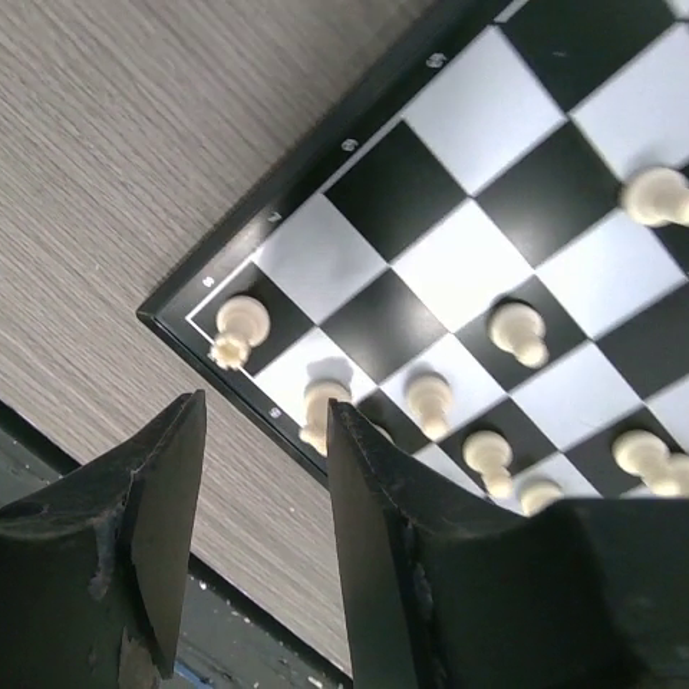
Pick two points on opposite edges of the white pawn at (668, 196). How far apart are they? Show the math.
Real size ≈ 1.5 cm
Opposite edges: (668, 168), (668, 223)
Size in pixels = 223 - 168 = 55 px
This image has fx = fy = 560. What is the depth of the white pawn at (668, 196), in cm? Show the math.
Depth = focal length · real size / size in pixels = 560 · 1.5 / 55 = 15.3 cm
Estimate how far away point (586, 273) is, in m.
0.17
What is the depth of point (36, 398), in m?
0.24
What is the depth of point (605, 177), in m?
0.16
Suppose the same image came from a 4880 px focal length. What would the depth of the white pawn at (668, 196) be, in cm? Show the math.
Depth = focal length · real size / size in pixels = 4880 · 1.5 / 55 = 133.1 cm
